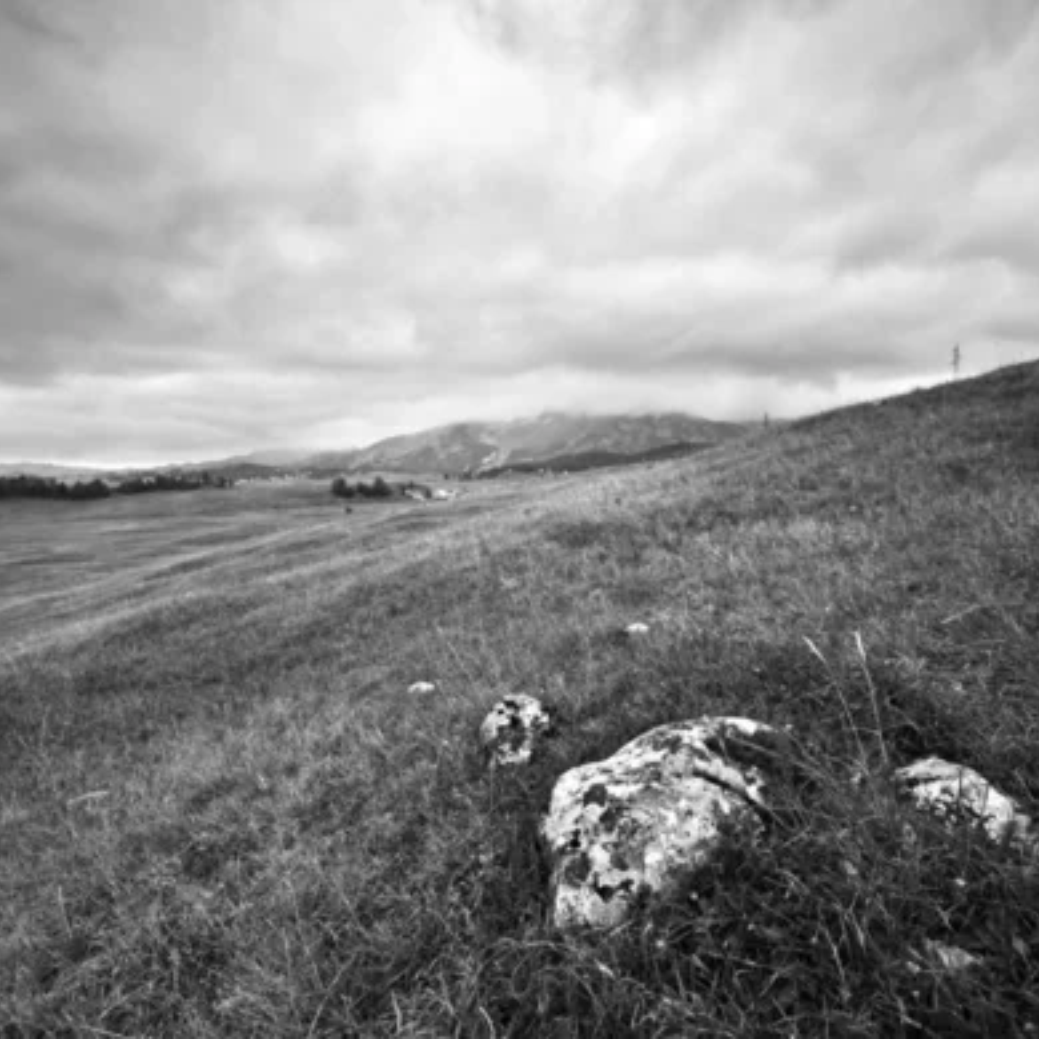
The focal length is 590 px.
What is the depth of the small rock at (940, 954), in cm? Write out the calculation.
Edge pixels: (910, 953), (982, 961)
Physical span ~ 24.2 cm
Apparent span = sqrt((982 - 910)**2 + (961 - 953)**2) = 72 px
Distance from the camera = focal length * physical span / apparent span = 590 * 24.2 / 72 = 198.3 cm
